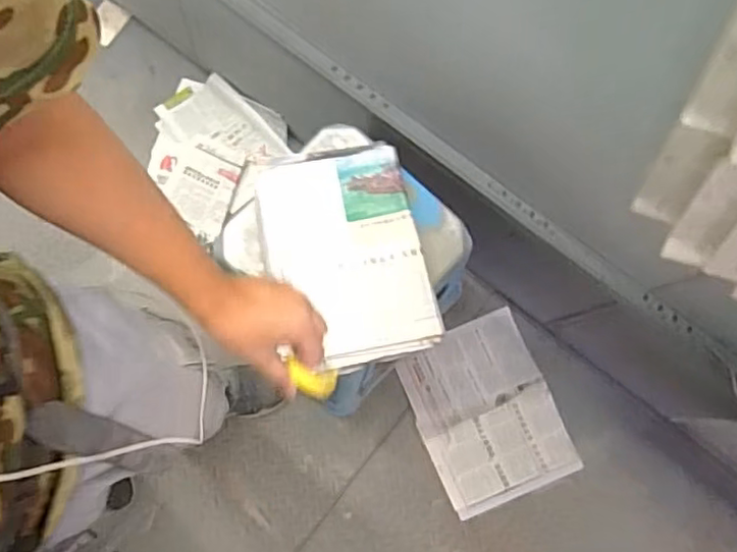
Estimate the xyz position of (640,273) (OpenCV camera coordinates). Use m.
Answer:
(0.382, -0.004, 0.955)

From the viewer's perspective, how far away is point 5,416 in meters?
0.405

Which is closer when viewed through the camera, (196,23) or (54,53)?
(54,53)

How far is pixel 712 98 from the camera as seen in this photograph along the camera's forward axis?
0.488m

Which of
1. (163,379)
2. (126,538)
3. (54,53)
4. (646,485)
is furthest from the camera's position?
(646,485)

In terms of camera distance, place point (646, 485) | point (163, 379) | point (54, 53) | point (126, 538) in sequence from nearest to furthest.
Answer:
point (54, 53), point (163, 379), point (126, 538), point (646, 485)

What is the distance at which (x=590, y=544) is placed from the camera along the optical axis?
1.353m

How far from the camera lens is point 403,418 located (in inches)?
52.83

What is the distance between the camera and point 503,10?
2.795 ft

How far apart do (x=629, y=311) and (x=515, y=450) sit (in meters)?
0.436

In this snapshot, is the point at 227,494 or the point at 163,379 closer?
the point at 163,379

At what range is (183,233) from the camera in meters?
0.495

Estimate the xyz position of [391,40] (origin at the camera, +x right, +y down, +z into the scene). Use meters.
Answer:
(0.033, -0.343, 0.957)

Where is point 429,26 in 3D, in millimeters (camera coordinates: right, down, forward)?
(84, -346, 918)

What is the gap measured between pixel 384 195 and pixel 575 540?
0.870 m

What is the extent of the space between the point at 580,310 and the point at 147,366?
32.58 inches

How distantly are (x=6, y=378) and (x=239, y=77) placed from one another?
1.101 meters

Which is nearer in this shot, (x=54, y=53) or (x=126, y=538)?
(x=54, y=53)

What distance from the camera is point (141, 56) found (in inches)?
55.88

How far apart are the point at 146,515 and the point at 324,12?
3.176 ft

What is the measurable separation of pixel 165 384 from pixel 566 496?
3.261 ft

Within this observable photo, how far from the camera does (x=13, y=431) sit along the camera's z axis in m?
0.408

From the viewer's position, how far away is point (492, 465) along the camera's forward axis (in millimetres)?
1322
